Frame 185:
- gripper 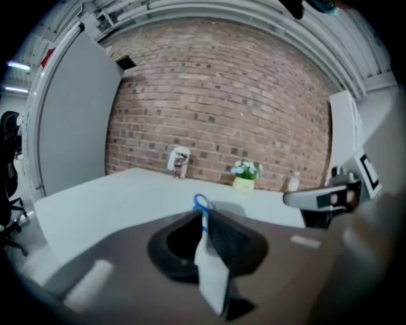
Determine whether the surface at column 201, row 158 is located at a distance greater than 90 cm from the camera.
No
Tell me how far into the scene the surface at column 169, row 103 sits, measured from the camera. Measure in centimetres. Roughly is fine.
Approx. 55 cm
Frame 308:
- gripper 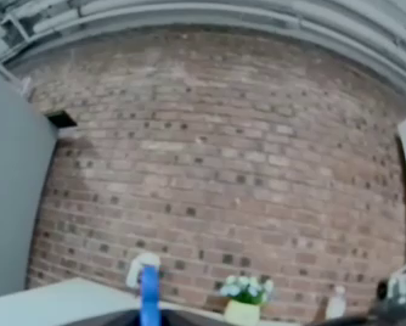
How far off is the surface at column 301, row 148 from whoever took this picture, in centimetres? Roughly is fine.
Approx. 93 cm
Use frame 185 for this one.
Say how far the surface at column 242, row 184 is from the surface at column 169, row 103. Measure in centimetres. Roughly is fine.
Approx. 67 cm
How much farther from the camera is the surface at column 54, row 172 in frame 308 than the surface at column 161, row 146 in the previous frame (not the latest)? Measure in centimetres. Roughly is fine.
20 cm
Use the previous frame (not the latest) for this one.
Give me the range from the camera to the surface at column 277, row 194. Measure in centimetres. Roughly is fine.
Approx. 55 cm
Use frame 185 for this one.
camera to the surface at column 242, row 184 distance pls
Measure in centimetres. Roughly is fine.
Approx. 51 cm
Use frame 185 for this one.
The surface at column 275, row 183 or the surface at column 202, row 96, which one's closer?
The surface at column 202, row 96
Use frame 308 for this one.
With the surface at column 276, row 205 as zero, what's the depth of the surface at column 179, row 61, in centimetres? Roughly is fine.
Approx. 32 cm
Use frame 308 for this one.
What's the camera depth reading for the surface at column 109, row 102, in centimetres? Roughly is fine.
Approx. 98 cm
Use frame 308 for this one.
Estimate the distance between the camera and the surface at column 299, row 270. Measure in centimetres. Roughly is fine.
Approx. 70 cm
